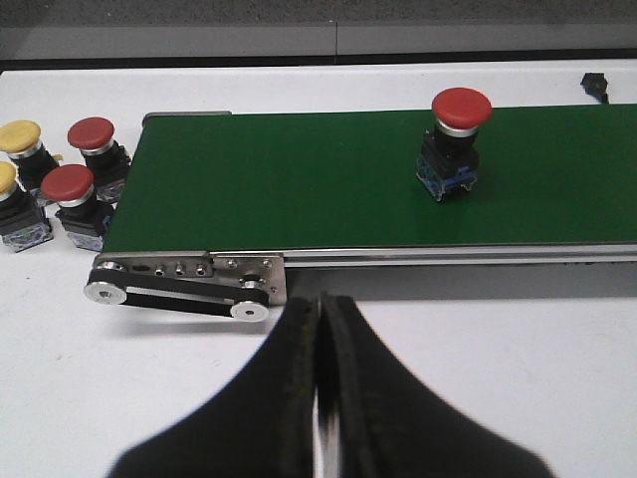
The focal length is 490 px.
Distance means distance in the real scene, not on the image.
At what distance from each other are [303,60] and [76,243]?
34.4 cm

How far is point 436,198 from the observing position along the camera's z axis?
1.200ft

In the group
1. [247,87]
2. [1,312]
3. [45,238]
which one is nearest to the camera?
[1,312]

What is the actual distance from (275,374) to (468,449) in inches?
1.28

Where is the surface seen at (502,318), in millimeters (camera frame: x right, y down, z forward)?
(142, 79, 383)

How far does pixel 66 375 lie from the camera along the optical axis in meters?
0.357

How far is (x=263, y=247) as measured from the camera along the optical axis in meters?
0.343

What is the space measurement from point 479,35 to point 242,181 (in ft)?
1.202

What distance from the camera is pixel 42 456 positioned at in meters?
0.321

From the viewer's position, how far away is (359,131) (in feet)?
1.380

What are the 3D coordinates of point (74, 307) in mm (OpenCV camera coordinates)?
(-196, 72, 393)

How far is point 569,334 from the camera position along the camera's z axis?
373mm

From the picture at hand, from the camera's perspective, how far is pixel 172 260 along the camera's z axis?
341 mm

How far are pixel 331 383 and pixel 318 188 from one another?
0.288 m

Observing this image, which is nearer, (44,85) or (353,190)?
(353,190)

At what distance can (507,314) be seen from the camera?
0.385 m

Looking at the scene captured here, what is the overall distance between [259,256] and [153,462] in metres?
0.287

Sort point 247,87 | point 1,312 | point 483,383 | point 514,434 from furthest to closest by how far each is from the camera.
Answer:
point 247,87 → point 1,312 → point 483,383 → point 514,434

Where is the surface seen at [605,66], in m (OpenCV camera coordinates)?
(0.340, -0.179, 0.585)

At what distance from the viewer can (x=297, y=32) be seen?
1.895 feet

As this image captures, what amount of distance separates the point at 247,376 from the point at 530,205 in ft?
1.078

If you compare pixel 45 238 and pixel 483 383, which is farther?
pixel 45 238

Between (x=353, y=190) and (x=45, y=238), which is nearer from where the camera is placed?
(x=353, y=190)
